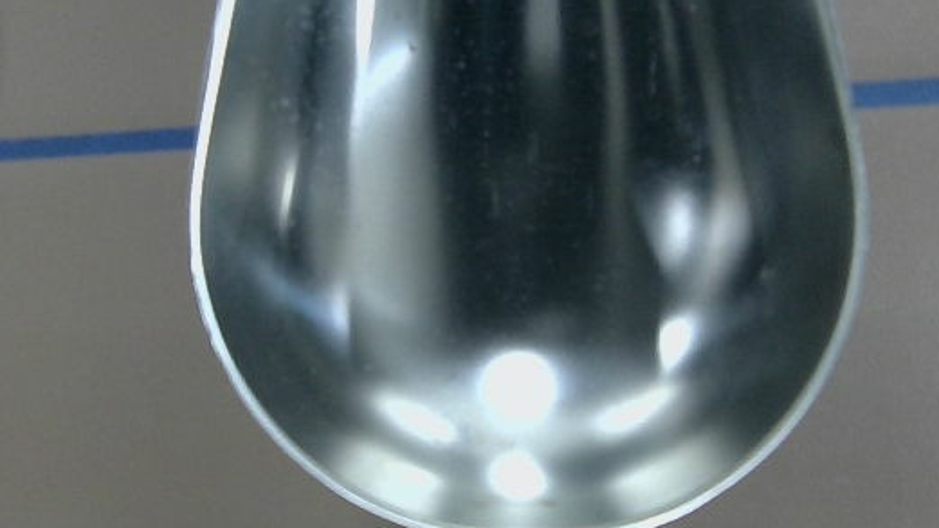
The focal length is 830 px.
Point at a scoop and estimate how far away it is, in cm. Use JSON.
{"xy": [528, 197], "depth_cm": 16.4}
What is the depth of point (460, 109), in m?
0.17
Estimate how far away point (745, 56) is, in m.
0.16
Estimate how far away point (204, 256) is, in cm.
14.8
